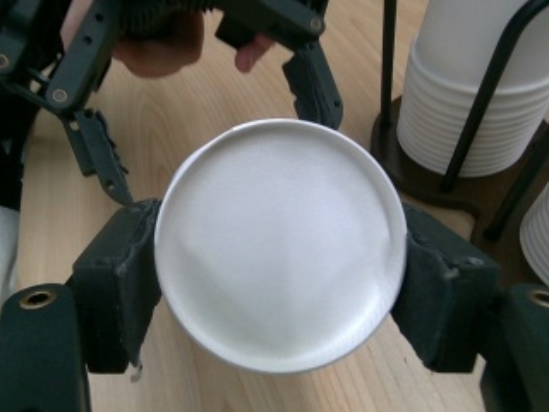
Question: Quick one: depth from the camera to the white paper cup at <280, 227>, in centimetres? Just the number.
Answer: 8.3

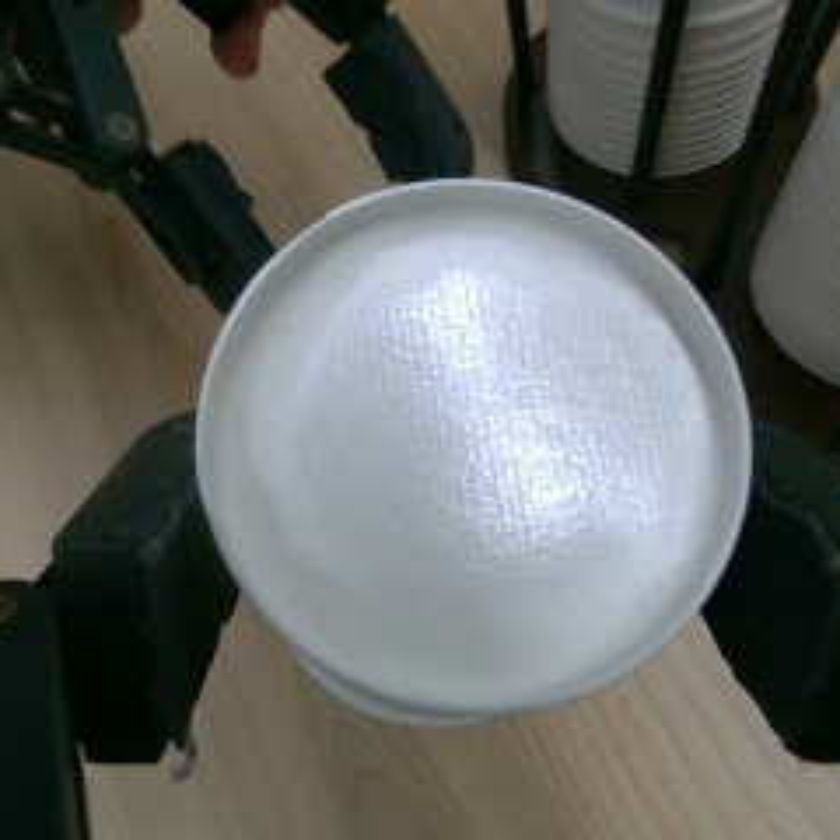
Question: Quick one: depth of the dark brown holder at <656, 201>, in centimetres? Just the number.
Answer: 25.6

